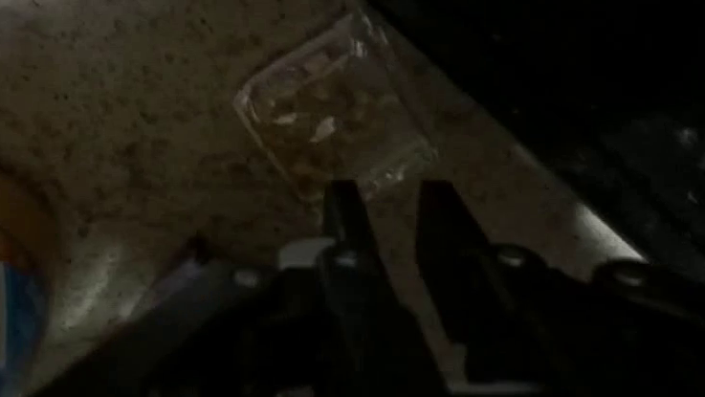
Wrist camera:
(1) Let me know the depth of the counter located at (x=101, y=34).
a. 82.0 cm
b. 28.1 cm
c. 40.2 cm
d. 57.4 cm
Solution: b.
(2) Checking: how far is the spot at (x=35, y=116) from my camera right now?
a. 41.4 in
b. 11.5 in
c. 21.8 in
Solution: b.
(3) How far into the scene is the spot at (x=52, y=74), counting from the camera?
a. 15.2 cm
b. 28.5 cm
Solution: b.
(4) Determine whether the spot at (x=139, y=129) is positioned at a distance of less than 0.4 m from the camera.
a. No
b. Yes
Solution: b.
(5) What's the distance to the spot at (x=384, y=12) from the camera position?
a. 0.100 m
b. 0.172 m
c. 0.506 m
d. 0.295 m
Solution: d.
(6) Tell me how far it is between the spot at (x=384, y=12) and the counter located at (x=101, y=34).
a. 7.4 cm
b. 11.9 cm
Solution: b.
